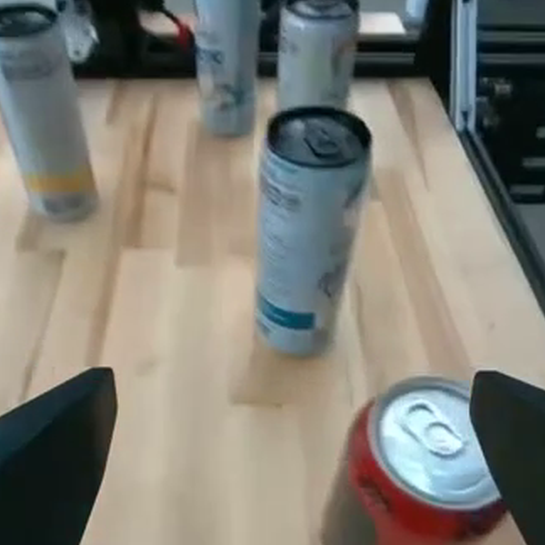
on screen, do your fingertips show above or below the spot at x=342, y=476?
above
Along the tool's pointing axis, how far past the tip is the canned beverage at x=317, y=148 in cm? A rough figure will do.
18
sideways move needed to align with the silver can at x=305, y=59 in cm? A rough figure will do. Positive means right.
3
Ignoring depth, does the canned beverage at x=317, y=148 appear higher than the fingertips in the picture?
yes
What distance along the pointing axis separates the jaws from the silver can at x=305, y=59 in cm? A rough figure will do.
33
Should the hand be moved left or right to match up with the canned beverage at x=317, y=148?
right
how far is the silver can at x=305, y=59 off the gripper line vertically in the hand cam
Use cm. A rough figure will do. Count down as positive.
-8
